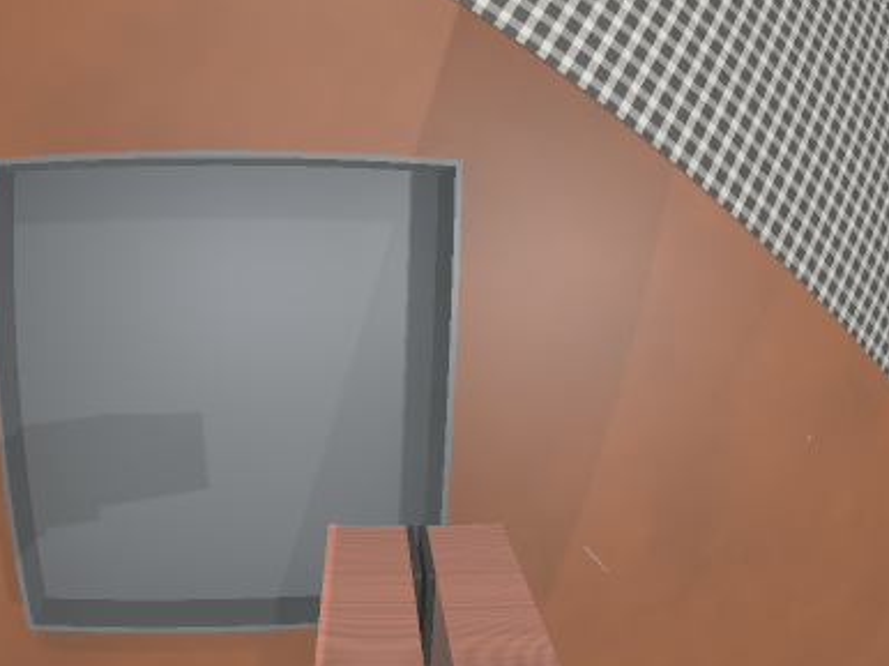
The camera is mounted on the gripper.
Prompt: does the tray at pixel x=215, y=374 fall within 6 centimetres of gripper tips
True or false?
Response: False.

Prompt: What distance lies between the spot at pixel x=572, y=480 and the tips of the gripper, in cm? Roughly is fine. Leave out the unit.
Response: 14

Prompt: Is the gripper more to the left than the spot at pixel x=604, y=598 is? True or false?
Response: True.

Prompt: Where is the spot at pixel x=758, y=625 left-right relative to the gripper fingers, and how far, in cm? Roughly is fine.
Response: 18 right

